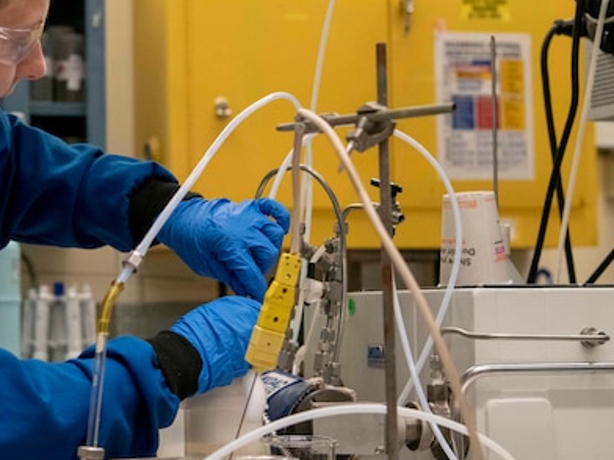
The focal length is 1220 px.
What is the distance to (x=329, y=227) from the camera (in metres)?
2.57

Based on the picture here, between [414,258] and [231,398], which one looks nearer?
[231,398]

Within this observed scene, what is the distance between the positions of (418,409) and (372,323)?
7.8 inches

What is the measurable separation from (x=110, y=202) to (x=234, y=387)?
48 centimetres

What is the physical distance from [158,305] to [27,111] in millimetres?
672

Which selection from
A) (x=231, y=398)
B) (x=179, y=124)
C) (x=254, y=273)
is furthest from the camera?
(x=179, y=124)

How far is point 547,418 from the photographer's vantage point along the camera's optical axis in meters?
1.26

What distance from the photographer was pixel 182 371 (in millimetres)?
1128

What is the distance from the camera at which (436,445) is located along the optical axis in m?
1.26

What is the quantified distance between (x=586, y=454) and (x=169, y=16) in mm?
1922

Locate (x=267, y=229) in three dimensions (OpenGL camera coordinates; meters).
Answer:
(-0.05, 0.00, -1.46)

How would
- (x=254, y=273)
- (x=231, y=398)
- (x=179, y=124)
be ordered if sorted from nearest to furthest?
(x=231, y=398)
(x=254, y=273)
(x=179, y=124)

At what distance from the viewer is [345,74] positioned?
305 cm

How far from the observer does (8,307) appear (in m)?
2.90

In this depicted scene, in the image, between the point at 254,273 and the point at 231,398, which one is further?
the point at 254,273

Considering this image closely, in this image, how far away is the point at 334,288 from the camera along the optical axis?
1.27 metres

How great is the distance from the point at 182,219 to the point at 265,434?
0.52 metres

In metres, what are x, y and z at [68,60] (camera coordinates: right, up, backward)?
(-0.60, 0.43, -3.02)

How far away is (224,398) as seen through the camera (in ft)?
3.98

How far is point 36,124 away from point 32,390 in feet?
7.10

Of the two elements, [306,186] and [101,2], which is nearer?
[306,186]

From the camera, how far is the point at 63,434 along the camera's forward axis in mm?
1001

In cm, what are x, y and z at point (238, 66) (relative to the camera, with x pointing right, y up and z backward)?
(-17, 40, -297)
